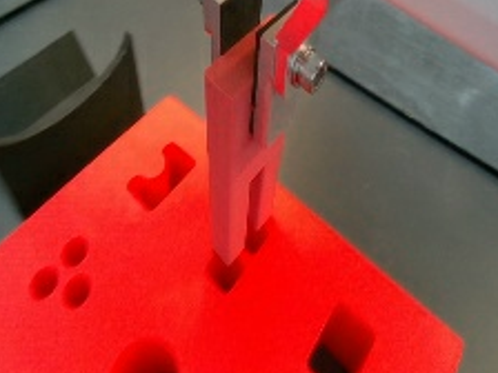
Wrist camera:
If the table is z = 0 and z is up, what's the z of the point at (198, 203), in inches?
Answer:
2.0
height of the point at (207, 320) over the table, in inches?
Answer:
2.0
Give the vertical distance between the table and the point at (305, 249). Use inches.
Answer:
2.0
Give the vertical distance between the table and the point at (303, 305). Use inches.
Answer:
2.0
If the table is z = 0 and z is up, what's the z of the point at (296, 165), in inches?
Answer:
0.0
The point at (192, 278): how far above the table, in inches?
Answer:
2.0
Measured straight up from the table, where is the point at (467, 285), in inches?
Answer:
0.0
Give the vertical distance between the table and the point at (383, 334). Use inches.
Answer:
2.0
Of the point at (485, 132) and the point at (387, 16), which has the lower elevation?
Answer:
point at (485, 132)
